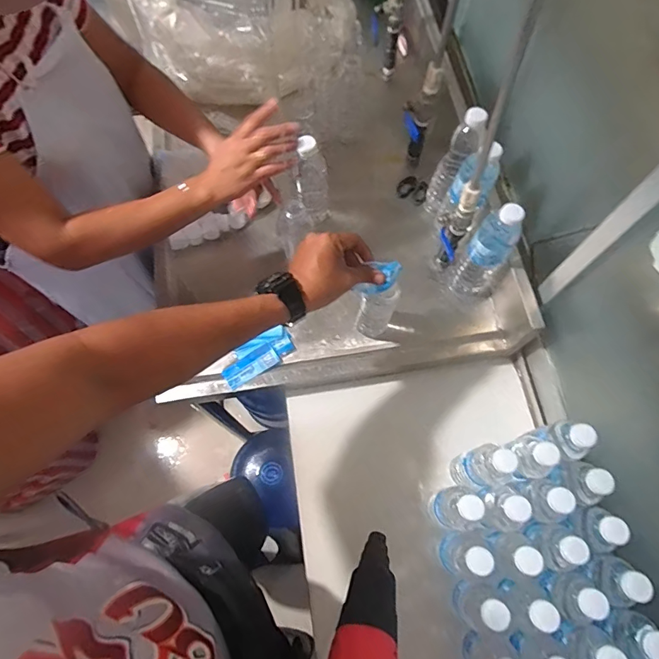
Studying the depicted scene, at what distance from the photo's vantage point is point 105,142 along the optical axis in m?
0.751

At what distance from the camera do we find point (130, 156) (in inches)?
31.87

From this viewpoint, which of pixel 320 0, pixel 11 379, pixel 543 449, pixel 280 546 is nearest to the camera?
pixel 11 379

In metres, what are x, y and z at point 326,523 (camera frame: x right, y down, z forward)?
(-0.004, 0.323, 0.720)

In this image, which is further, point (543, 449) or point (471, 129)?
point (471, 129)

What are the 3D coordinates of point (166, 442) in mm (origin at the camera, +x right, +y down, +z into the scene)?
(-599, 417, 1596)

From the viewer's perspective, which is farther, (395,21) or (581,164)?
(395,21)

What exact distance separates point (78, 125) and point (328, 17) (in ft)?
2.136

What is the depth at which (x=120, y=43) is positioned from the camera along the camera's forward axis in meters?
0.773

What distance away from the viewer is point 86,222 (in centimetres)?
63.0

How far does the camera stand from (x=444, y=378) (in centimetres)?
79.3

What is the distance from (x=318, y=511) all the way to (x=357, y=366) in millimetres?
252

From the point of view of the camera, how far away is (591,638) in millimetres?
542

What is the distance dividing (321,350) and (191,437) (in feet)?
3.389

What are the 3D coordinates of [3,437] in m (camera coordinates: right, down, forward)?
(-0.213, 0.071, 0.283)

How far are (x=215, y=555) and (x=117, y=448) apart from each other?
1.238 metres

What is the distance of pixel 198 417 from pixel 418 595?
1154 millimetres

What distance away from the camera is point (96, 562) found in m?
0.427

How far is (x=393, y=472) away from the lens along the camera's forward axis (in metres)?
0.742

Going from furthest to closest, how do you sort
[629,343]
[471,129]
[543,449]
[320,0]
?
[320,0]
[471,129]
[629,343]
[543,449]

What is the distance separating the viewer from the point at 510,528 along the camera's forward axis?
60.4 centimetres

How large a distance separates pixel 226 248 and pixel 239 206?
0.087m

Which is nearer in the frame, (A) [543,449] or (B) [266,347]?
(A) [543,449]
